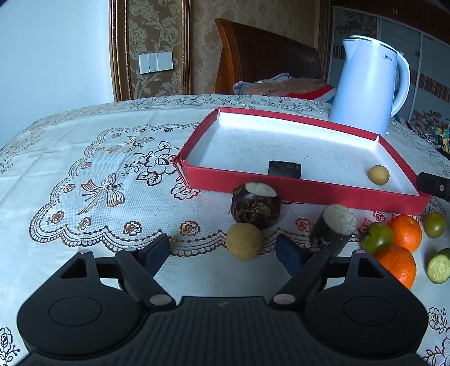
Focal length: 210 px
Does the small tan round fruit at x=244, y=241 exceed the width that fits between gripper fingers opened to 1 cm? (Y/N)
Y.
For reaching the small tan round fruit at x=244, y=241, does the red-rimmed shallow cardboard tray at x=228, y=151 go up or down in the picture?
down
